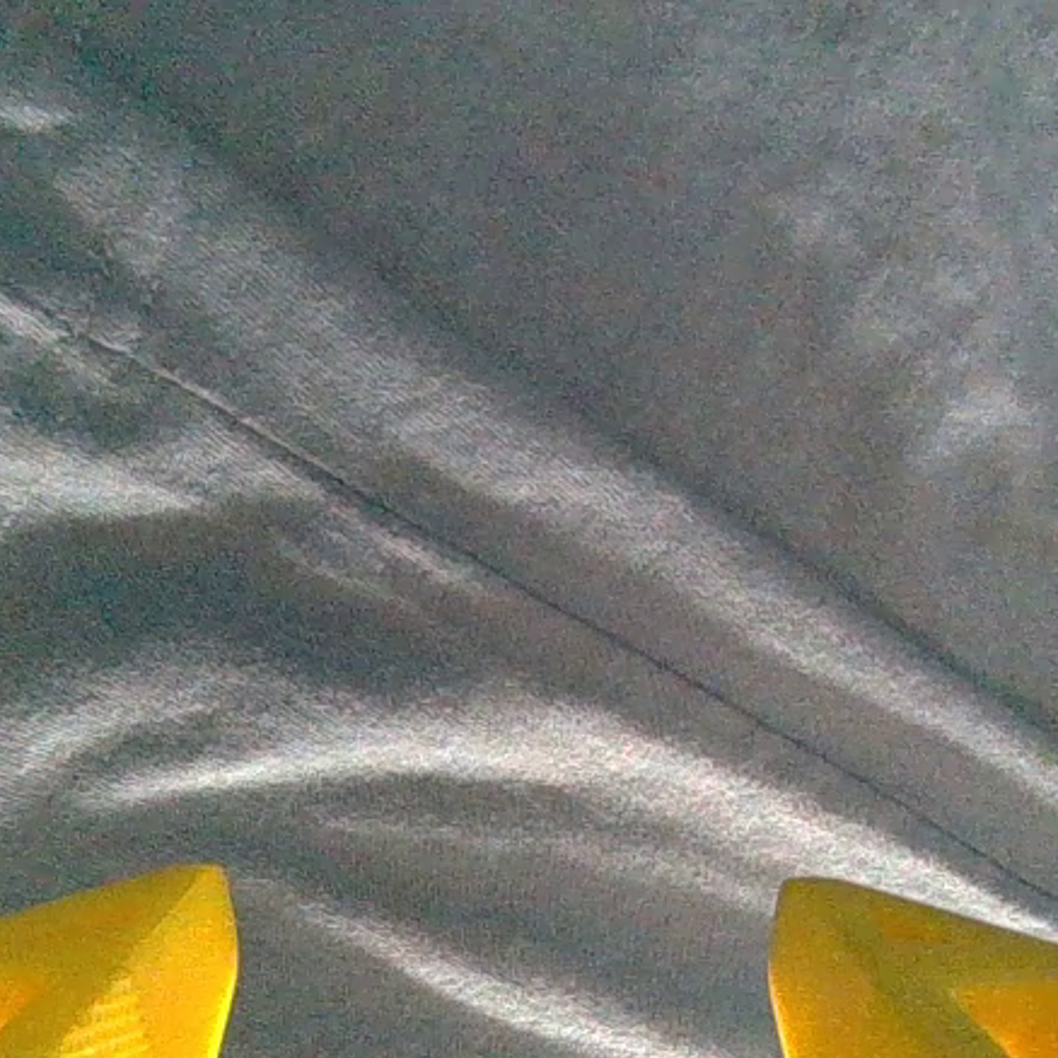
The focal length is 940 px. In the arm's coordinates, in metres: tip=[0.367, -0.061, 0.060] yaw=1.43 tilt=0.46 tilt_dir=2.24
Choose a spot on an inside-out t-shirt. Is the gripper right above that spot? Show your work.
Inside-out t-shirt: pixel (513, 481)
Spot straight below the gripper: (395, 766)
Error right in the picture: about 0.017 m
Error up in the picture: about 0.042 m
Picture right, in the arm's axes = (cos(yaw), sin(yaw)) = (cos(1.43), sin(1.43)) = (0.140, 0.990)
Picture up, in the arm's axes = (-sin(yaw), cos(yaw)) = (-0.990, 0.140)
Move = error right * picture right + error up * picture up = 0.017 * (0.140, 0.990) + 0.042 * (-0.990, 0.140) = (-0.039, 0.023) m
Target = tip + move = (0.367, -0.061) + (-0.039, 0.023) = (0.328, -0.038) m
Length of the move = sqrt((-0.039)^2 + 0.023^2) = 0.045 m
Lined up (within 0.02 m)? 0.045 >= 0.02, so no
